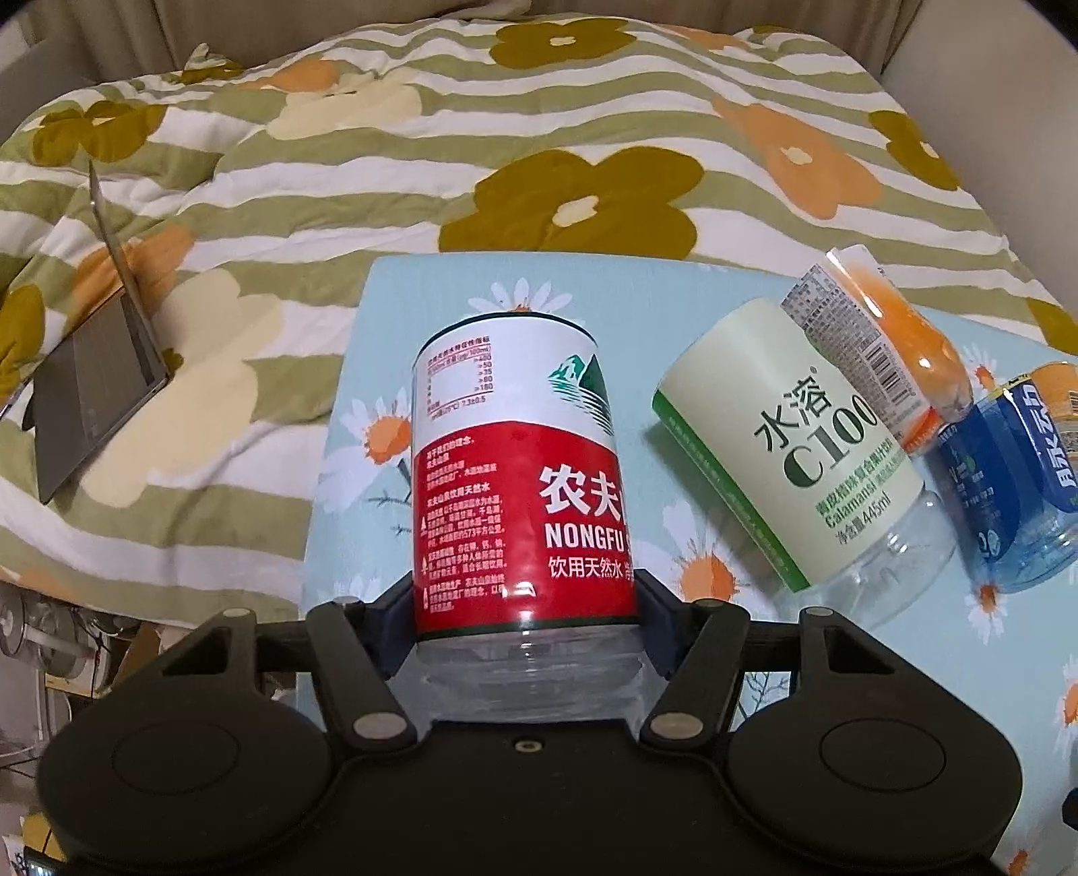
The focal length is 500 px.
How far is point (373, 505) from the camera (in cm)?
17.7
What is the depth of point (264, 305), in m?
0.440
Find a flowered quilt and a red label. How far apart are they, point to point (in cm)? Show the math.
Flowered quilt: pixel (256, 193), depth ≈ 52.3 cm
Red label: pixel (522, 540), depth ≈ 11.1 cm
Offset across the image ≈ 52.4 cm
Depth offset = 52.3 - 11.1 = 41.2 cm
Distance = √(offset across the image² + depth offset²) = √(52.4² + 41.2²) = 66.7 cm
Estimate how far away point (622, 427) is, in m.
0.190
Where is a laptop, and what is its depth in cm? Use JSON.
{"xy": [106, 369], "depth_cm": 41.3}
